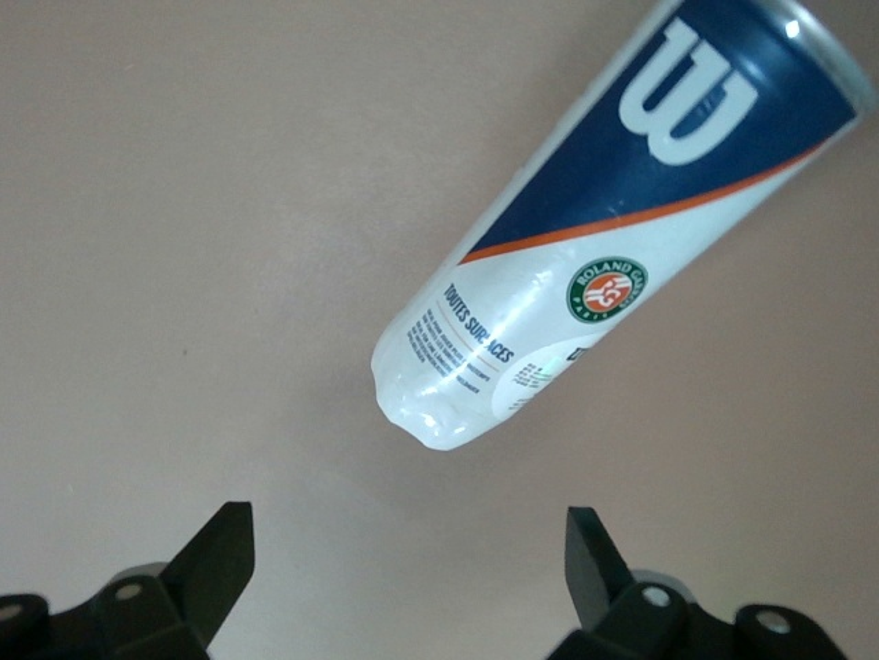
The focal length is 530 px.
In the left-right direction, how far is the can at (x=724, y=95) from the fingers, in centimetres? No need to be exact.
9 cm to the right
